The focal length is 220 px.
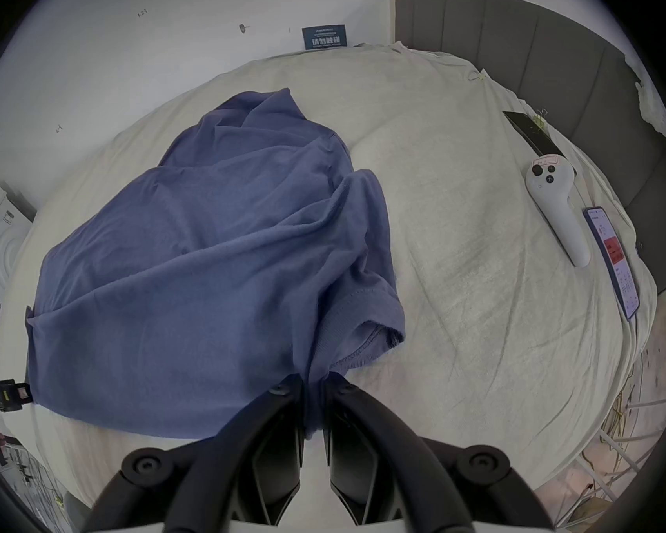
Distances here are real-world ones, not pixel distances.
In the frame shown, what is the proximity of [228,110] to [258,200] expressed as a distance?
16.9 centimetres

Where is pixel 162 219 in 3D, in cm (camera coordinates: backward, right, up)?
(-18.5, -17.7, 5.2)

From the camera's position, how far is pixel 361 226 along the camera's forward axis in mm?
145

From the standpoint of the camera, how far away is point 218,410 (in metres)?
0.117

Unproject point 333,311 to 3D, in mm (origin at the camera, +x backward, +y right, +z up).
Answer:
(-126, 1, -26)

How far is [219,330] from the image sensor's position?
139 mm

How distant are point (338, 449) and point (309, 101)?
382mm

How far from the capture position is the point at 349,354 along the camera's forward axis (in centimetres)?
11.8

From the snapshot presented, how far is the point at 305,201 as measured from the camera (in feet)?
0.559

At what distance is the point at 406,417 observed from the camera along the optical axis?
4.32 inches

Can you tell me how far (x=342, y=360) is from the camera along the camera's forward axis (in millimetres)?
116

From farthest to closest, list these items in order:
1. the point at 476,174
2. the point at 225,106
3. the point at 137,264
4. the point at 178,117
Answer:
the point at 178,117, the point at 225,106, the point at 476,174, the point at 137,264

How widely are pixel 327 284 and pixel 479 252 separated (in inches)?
4.92

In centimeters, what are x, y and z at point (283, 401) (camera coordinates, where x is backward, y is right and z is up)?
(-7.4, -1.8, -5.2)

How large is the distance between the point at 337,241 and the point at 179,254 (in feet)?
0.452

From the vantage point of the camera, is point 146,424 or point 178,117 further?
point 178,117

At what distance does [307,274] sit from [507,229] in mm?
181

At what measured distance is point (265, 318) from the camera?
0.138 metres

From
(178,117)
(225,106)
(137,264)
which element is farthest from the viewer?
(178,117)

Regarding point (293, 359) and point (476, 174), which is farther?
point (476, 174)

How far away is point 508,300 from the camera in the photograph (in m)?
0.137

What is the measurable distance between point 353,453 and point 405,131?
28.1cm
